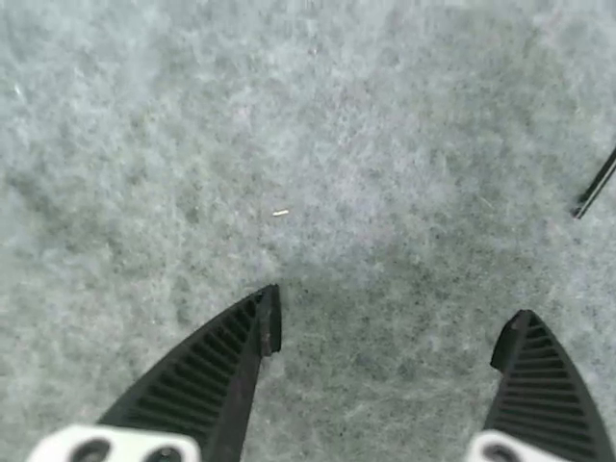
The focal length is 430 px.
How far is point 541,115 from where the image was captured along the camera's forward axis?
13.4 centimetres

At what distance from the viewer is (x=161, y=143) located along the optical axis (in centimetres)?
11.5

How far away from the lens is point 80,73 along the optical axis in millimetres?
111

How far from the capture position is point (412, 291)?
0.131 metres

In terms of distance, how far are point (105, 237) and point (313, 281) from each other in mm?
57

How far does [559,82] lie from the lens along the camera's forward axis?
0.134 metres

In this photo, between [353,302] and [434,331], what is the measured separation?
27 mm

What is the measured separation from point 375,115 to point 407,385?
0.081 m

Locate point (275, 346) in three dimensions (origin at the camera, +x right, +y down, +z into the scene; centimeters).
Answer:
(-1.1, 3.1, 11.8)

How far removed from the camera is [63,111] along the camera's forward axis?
11.1 centimetres

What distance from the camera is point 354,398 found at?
0.425 ft

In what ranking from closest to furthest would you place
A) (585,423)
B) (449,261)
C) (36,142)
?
(585,423), (36,142), (449,261)

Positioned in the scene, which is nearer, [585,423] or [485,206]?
[585,423]

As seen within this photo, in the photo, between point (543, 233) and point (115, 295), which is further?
point (543, 233)

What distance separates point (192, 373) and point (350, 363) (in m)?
0.055

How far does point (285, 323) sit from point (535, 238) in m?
0.082

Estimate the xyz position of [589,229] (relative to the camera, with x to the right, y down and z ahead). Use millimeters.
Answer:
(87, -1, 140)

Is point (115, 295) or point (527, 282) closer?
point (115, 295)

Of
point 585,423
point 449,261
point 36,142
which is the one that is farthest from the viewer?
point 449,261

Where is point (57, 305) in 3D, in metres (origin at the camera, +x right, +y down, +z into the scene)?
(-0.068, 0.019, 0.114)

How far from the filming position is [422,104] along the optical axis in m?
0.127

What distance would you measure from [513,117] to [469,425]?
0.316 ft

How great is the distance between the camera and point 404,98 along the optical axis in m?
0.126
